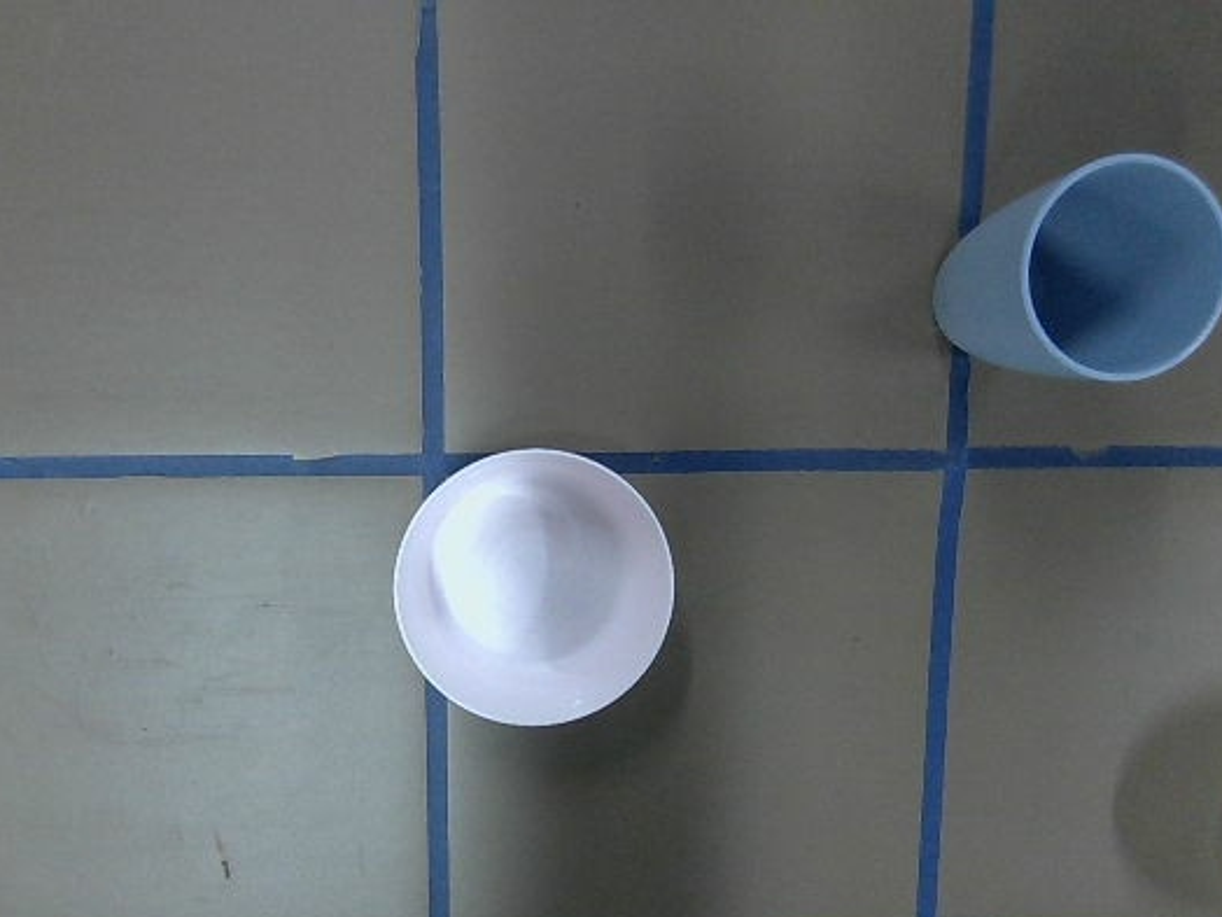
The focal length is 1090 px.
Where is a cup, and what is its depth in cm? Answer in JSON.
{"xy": [1099, 278], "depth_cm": 45.0}
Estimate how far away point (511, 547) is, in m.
0.50
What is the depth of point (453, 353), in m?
0.49
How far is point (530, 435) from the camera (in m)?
0.50
